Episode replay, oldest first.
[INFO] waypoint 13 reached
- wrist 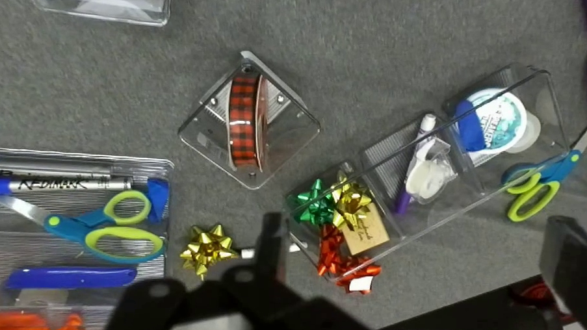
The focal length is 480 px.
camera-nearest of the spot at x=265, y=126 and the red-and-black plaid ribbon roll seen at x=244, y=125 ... The red-and-black plaid ribbon roll seen at x=244, y=125.
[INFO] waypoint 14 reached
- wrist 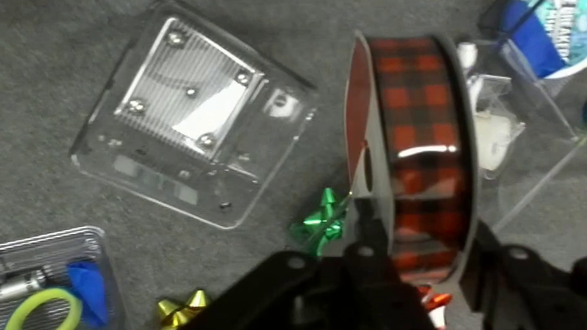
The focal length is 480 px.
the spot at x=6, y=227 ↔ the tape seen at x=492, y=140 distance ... 355 mm.
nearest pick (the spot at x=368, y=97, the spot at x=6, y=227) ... The spot at x=368, y=97.
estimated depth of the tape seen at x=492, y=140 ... 363 mm.
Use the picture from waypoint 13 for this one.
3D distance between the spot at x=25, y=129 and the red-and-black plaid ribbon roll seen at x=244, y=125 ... 248 mm.
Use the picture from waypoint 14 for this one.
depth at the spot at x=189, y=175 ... 354 mm.
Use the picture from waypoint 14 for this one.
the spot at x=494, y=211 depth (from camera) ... 412 mm.
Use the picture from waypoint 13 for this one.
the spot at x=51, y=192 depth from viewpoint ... 543 mm.
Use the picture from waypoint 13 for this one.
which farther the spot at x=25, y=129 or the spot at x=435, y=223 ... The spot at x=435, y=223.
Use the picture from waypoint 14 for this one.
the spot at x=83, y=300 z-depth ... 352 mm.
